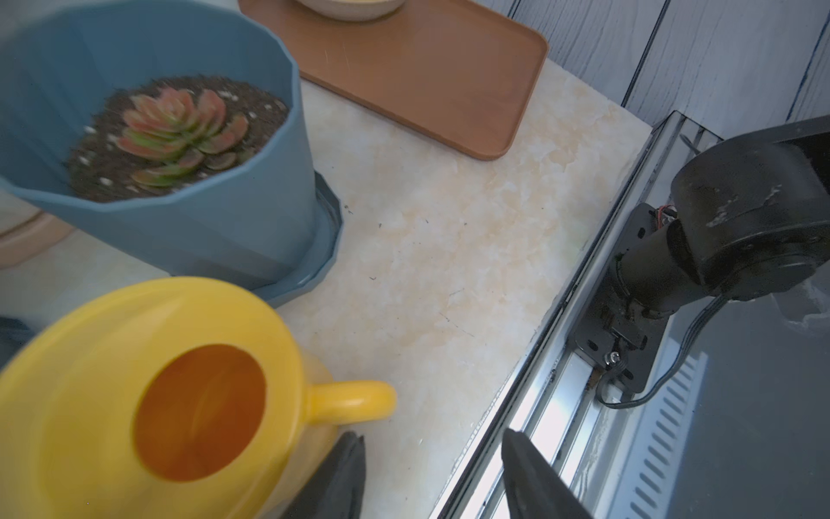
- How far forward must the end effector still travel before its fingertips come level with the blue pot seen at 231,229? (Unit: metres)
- Approximately 0.078 m.
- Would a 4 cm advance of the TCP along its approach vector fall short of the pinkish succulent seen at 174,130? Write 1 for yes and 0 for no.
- 1
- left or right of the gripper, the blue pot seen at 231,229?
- Left.
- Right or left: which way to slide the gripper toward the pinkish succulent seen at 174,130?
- Left.
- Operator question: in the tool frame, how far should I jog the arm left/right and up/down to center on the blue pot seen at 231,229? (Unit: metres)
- 0.098 m left, 0.041 m up.
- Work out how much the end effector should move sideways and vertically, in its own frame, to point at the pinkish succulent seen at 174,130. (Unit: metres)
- 0.130 m left, 0.083 m up.
